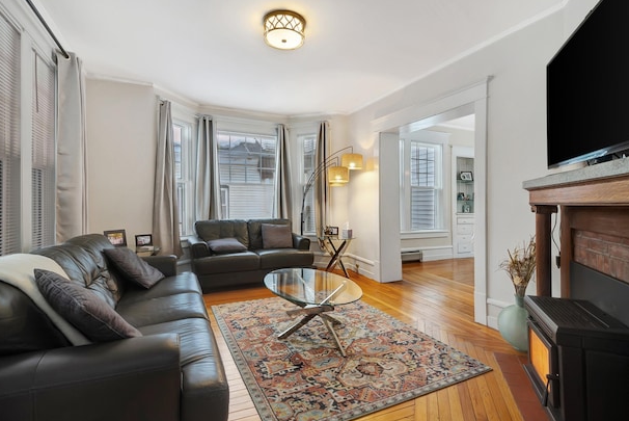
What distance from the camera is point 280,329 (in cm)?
272

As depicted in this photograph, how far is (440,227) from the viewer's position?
6.30 m

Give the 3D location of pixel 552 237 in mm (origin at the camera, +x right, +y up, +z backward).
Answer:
(1828, -208, -2264)

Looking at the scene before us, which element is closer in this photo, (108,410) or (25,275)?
(108,410)

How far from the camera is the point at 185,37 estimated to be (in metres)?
2.83

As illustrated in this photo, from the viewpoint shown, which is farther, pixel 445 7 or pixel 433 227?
pixel 433 227

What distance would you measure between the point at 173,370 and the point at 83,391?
27cm

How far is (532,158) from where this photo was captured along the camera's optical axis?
244 cm

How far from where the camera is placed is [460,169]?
6.46 metres

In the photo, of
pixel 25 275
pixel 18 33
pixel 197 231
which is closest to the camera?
pixel 25 275

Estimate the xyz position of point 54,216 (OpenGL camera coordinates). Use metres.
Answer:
(-2.49, -0.06, -2.91)

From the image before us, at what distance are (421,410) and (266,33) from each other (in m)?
2.92

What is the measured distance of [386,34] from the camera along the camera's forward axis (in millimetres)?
2721

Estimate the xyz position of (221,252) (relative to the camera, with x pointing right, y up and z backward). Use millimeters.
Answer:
(-1264, -567, -4099)

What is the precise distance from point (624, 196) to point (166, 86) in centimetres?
464

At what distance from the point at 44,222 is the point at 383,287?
383 cm

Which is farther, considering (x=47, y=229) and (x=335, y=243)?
(x=335, y=243)

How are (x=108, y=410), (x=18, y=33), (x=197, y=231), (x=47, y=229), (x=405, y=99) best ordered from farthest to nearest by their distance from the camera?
(x=197, y=231) → (x=405, y=99) → (x=47, y=229) → (x=18, y=33) → (x=108, y=410)

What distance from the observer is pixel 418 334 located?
261 centimetres

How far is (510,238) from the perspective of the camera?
2621 mm

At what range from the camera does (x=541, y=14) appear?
2353mm

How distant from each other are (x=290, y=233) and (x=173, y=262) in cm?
207

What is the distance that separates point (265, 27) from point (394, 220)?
3.03 meters
